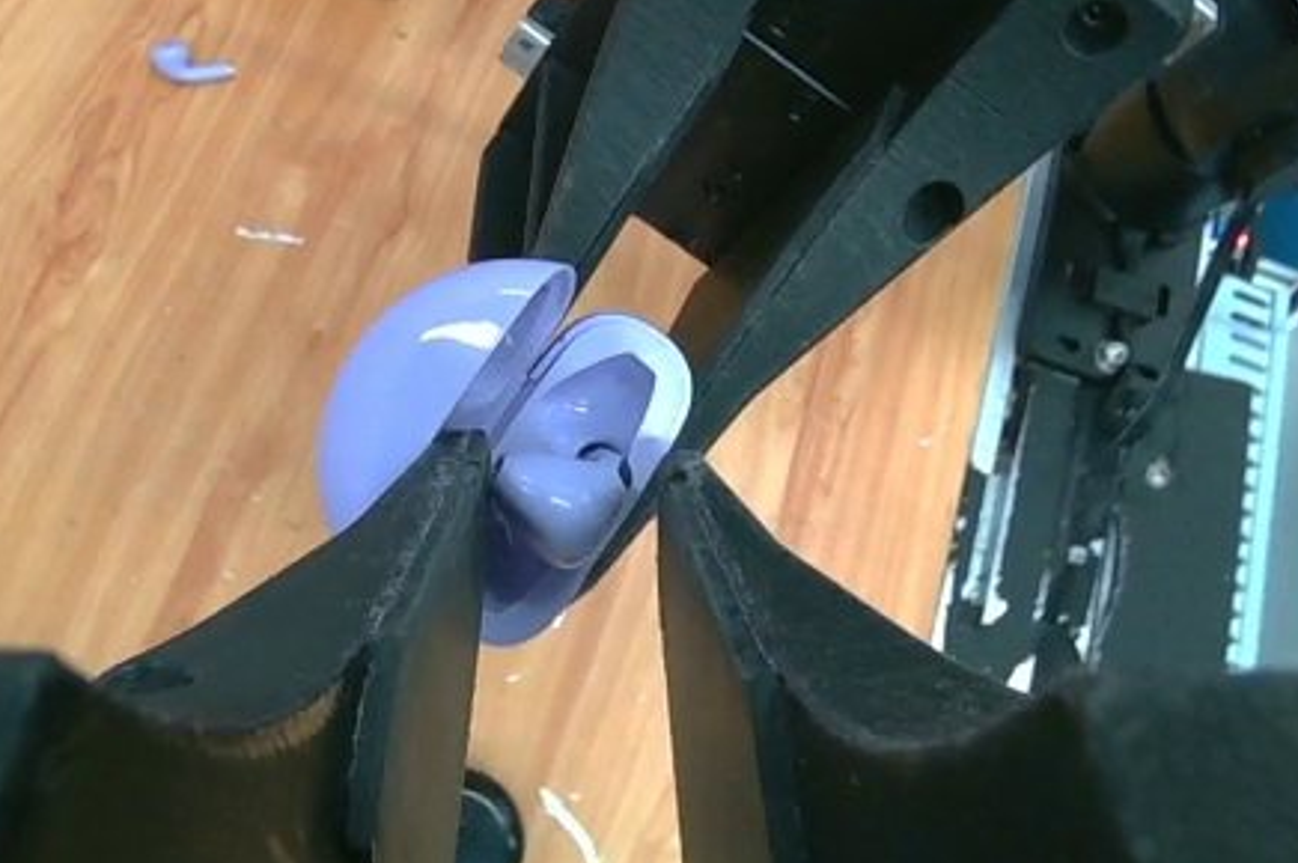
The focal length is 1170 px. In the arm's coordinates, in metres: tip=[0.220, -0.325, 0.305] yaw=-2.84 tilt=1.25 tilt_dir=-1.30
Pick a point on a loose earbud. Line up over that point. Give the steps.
Loose earbud: at (189, 61)
Spot straight below the gripper: (483, 665)
Error right in the image ≈ -0.136 m
Error up in the image ≈ 0.235 m
Image right, in the arm's axes = (cos(yaw), sin(yaw)) = (cos(-2.84), sin(-2.84)) = (-0.955, -0.297)
Image up, in the arm's axes = (-sin(yaw), cos(yaw)) = (0.297, -0.955)
Move = error right × image right + error up × image up = -0.136 × (-0.955, -0.297) + 0.235 × (0.297, -0.955) = (0.200, -0.184) m
Goal = tip + move = (0.220, -0.325) + (0.200, -0.184) = (0.420, -0.509) m
Distance to move = √(0.200² + (-0.184)²) = 0.272 m
Lined up before the move (within 0.02 m)? 0.272 ≥ 0.02, so no
